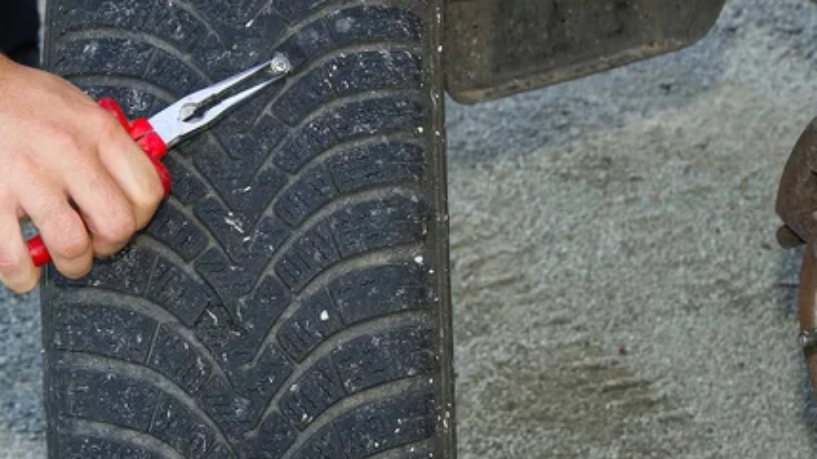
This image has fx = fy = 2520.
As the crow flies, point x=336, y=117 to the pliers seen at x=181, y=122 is 9 centimeters.
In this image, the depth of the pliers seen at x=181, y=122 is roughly 139 centimeters.
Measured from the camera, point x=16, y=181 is 136 centimeters away.
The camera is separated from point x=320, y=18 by 144 centimeters.
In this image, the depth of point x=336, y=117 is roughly 142 centimeters.
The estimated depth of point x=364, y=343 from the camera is 138 centimeters.
